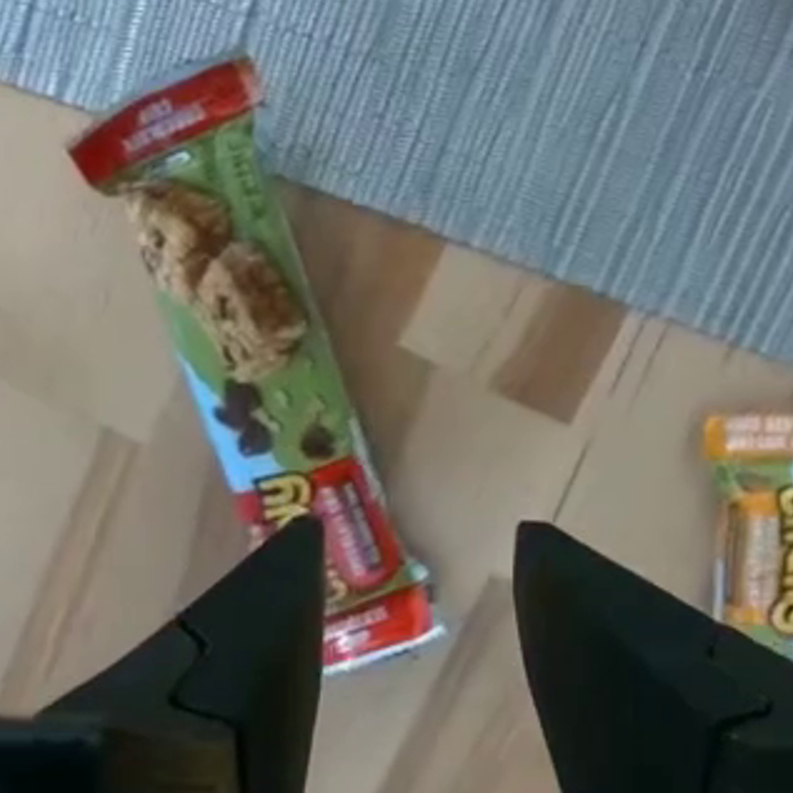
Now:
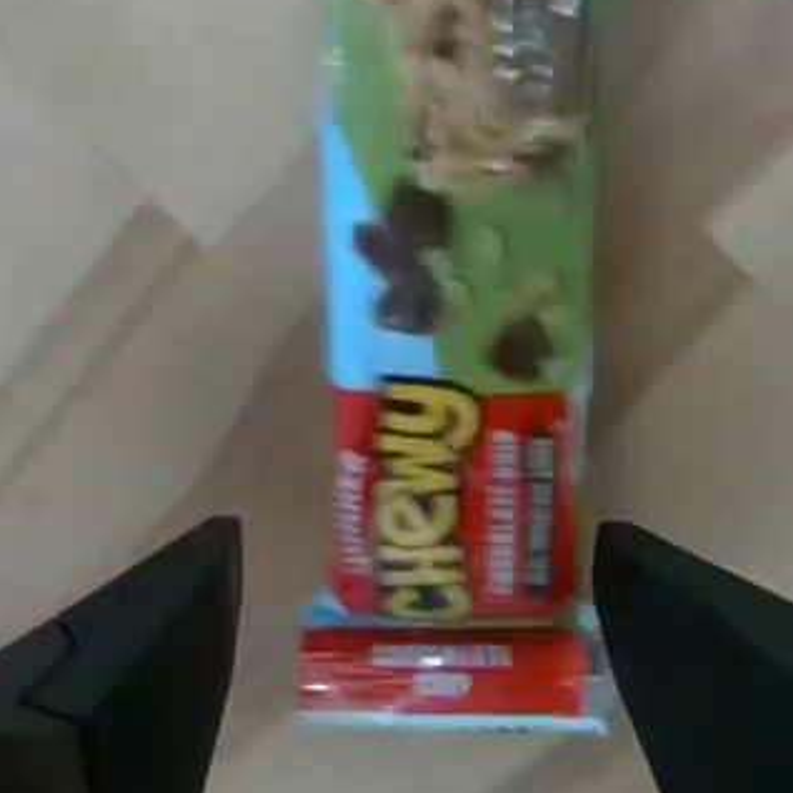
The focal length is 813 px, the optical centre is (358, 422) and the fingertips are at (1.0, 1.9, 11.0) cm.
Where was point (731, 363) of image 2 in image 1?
[443, 410]
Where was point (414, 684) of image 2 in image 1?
[339, 646]
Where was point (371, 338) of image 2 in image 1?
[243, 463]
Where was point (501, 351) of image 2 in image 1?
[307, 447]
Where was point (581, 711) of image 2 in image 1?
[432, 627]
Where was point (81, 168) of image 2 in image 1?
[64, 424]
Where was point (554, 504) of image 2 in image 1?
[367, 516]
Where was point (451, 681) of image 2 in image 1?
[358, 637]
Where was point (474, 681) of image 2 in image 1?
[370, 633]
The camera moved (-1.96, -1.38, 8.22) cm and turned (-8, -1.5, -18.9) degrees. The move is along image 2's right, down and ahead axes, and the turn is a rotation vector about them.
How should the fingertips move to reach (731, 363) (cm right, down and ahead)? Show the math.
In image 1: (443, 410)
Lens distortion: small
Without the rotation = (443, 410) rotated by (8, 1.5, 18.9) degrees = (483, 330)
Disparity in x = 483 - 731 = -248 px
Pixels from centre = 483 - 358 = 125 px
Depth = (focal length * move right - pixels from centre * move ahead) / disparity = (813 * (-1.96) - 125 * 8.22) / (-248) = (-1593.48 - 1027.5) / (-248) = -2620.98 / (-248) = 10.6 cm
Right of the camera = (x - centre x) * depth / focal length = (731 - 358) * 10.6 / 813 = 4.9 cm
Down from the camera = (y - centre y) * depth / focal length = (363 - 422) * 10.6 / 813 = -0.8 cm
Offset = (right, down, depth) - fingertips = (4.9, -0.8, 10.6) - (1.0, 1.9, 11.0) = (3.9, -2.7, -0.4) cm
Between the fingers? no
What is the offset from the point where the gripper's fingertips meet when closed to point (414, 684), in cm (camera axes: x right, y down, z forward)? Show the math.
In image 1: (339, 646)
Lens distortion: small
Without the rotation = (339, 646) rotated by (8, 1.5, 18.9) degrees = (309, 515)
Disparity in y = 515 - 684 = -169 px
Pixels from centre = 515 - 422 = 93 px
Depth = (focal length * move down - pixels from centre * move ahead) / disparity = (813 * (-1.38) - 93 * 8.22) / (-169) = (-1121.94 - 764.46) / (-169) = -1886.4 / (-169) = 11.2 cm
Right of the camera = (x - centre x) * depth / focal length = (414 - 358) * 11.2 / 813 = 0.8 cm
Down from the camera = (y - centre y) * depth / focal length = (684 - 422) * 11.2 / 813 = 3.6 cm
Offset = (right, down, depth) - fingertips = (0.8, 3.6, 11.2) - (1.0, 1.9, 11.0) = (-0.2, 1.7, 0.2) cm
Between the fingers? maybe
